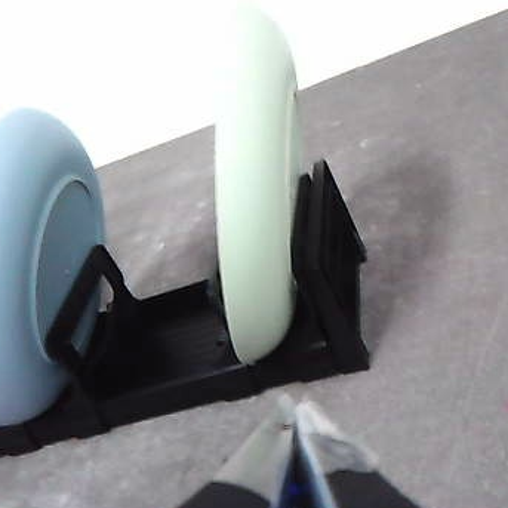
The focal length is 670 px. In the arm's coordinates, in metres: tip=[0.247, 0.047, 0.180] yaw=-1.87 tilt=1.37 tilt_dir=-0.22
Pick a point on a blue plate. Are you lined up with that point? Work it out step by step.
Blue plate: pixel (28, 218)
Spot straight below the gripper: below the picture
Error right in the picture ≈ -0.161 m
Error up in the picture ≈ 0.226 m
Picture right, in the arm's axes = (cos(yaw), sin(yaw)) = (cos(-1.87), sin(-1.87)) = (-0.295, -0.956)
Picture up, in the arm's axes = (-sin(yaw), cos(yaw)) = (0.956, -0.295)
Move = error right * picture right + error up * picture up = -0.161 * (-0.295, -0.956) + 0.226 * (0.956, -0.295) = (0.264, 0.087) m
New position = tip + move = (0.247, 0.047) + (0.264, 0.087) = (0.511, 0.134) m
Length of the move = sqrt(0.264^2 + 0.087^2) = 0.278 m
Lined up (within 0.02 m)? 0.278 >= 0.02, so no
